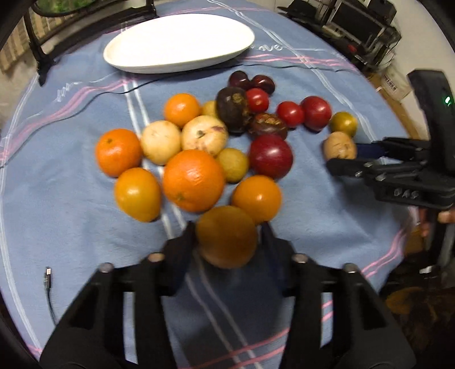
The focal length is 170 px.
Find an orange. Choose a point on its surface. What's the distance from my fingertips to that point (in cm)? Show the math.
Where the fingertips would meet: pixel (226, 225), depth ≈ 13.1 cm
Orange: pixel (193, 177), depth ≈ 10.9 cm
Ahead = object depth - fingertip depth = 10.9 - 13.1 = -2.2 cm
Right of the fingertips ≈ -2.1 cm
Down from the fingertips ≈ -3.6 cm
Distance = √(ahead² + right² + down²) = √((-2.2)² + (-2.1)² + (-3.6)²) = 4.7 cm
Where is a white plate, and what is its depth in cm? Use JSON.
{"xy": [179, 43], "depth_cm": 22.6}
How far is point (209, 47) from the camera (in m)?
0.226
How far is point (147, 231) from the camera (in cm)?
12.4
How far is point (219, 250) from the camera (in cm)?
9.9
